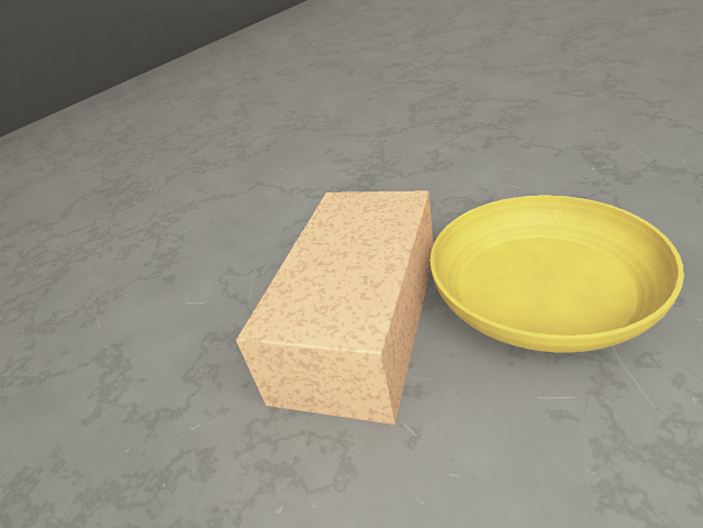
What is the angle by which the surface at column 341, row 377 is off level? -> 90°
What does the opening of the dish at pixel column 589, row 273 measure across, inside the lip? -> 13 centimeters
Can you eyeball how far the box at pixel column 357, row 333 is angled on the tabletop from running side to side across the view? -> 74°
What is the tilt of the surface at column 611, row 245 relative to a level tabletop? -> 42°
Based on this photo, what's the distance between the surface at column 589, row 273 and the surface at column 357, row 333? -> 17 centimeters
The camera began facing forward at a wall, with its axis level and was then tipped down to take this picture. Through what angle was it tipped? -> 37°
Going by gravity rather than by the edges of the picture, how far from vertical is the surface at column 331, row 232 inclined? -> 90°
